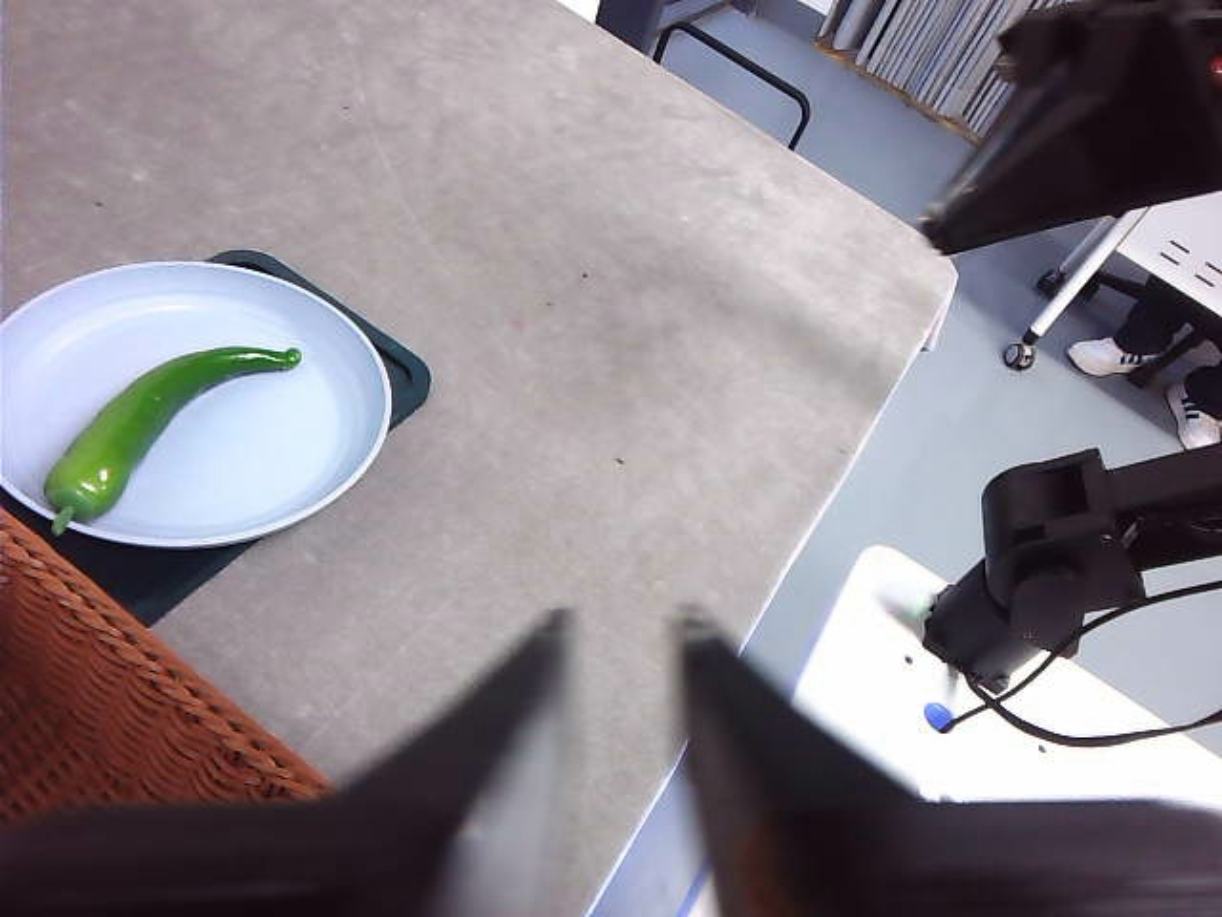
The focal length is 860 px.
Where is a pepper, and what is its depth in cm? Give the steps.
Pixel: (144, 419)
Edge pixels: (49, 501), (247, 348)
Size in pixels = √((247 − 49)² + (501 − 348)²) = 250 px
Actual size ≈ 13.8 cm
Depth = focal length × actual size / size in pixels = 860 × 13.8 / 250 = 47.5 cm
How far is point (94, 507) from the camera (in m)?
0.42
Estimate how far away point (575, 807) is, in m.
0.42
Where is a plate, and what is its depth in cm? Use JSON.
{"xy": [268, 478], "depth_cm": 47.4}
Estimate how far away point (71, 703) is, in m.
0.35
